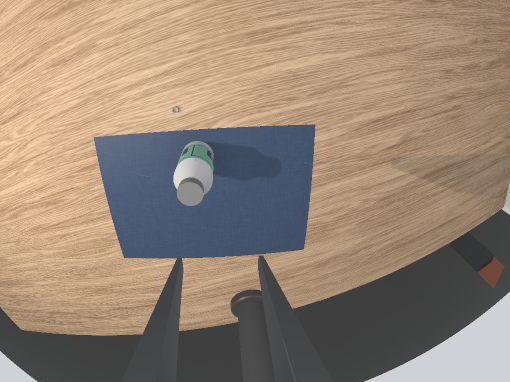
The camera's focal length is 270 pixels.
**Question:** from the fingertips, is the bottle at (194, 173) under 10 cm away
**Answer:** nope

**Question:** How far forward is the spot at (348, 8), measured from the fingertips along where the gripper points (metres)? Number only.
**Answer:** 0.270

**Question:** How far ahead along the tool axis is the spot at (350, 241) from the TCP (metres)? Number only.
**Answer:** 0.269

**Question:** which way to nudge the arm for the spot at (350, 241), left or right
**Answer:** right

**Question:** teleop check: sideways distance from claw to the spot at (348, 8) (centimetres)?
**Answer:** 20.5 to the right

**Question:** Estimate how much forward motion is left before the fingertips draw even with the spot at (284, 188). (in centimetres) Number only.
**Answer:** 27.0

